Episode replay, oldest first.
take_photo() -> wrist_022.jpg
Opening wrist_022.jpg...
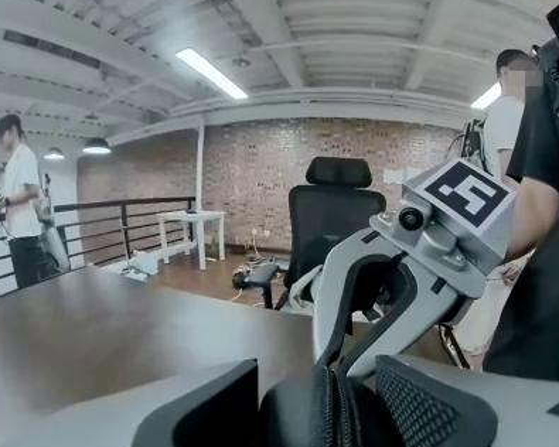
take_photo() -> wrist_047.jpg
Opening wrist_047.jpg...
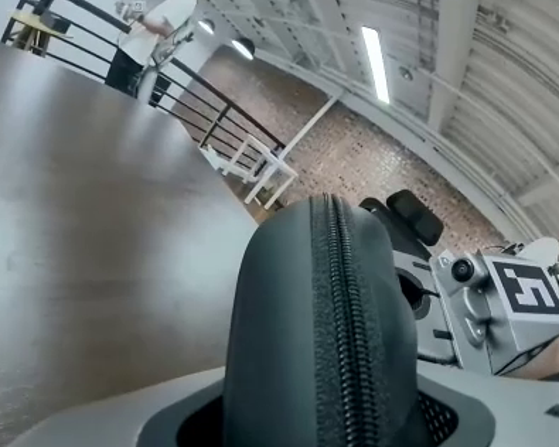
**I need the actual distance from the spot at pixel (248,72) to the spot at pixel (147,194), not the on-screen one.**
6.28 metres.

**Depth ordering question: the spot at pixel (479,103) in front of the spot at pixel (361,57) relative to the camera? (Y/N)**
Y.

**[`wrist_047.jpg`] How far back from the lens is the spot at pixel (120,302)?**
0.18 metres.

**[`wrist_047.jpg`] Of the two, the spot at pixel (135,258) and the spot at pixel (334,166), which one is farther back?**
The spot at pixel (334,166).

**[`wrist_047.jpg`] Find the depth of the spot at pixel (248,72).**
5.19 metres.

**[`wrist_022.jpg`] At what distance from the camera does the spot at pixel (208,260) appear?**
3.37 metres.

